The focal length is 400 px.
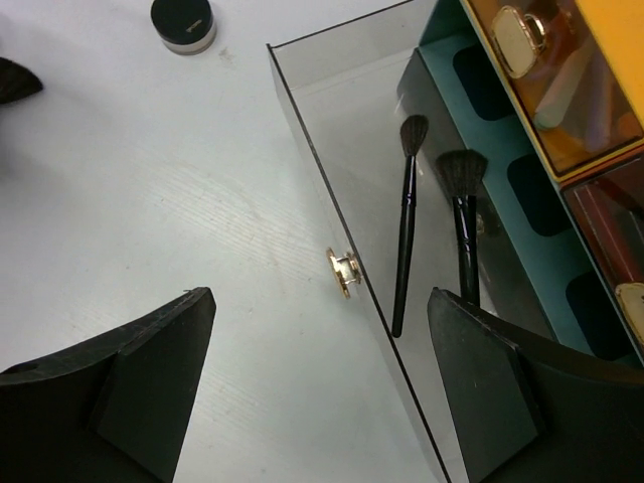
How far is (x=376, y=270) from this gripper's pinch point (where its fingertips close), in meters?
0.258

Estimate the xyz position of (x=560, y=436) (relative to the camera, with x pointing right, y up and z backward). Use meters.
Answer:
(0.041, -0.033, -0.066)

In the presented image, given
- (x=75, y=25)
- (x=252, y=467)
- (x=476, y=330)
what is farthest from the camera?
(x=75, y=25)

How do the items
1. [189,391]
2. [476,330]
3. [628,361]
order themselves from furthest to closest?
[628,361] → [189,391] → [476,330]

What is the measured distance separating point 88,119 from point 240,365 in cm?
29.8

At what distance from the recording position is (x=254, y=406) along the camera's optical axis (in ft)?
1.227

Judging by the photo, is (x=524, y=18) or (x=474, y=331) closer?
(x=474, y=331)

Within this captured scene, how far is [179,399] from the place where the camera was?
0.115 meters

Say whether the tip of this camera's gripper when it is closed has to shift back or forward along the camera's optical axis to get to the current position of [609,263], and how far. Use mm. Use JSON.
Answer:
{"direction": "forward", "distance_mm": 80}

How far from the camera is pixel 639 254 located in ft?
0.703

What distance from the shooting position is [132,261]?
1.276 feet

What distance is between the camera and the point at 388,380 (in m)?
0.384

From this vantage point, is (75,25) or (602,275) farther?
(75,25)

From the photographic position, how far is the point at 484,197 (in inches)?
13.25

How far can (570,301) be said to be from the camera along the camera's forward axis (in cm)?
31.2

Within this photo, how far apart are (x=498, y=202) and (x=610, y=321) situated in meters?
0.127

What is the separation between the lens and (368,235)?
0.405m

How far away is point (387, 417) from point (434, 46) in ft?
1.119

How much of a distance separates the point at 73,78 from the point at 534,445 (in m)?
0.499

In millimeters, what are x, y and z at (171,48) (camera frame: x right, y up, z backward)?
(-157, 204, -419)

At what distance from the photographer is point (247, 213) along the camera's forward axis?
15.84 inches

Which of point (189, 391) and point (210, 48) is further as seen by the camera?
point (210, 48)

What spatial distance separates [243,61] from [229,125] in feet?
0.244

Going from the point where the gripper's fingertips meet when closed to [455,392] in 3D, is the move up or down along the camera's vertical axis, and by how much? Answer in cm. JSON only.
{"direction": "down", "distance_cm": 2.5}

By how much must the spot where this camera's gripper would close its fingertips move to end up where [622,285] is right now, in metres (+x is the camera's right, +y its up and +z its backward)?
(0.164, -0.004, -0.062)

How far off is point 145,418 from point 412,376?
1.095 feet

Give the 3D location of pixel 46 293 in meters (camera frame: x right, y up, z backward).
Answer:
(-0.263, -0.052, -0.380)
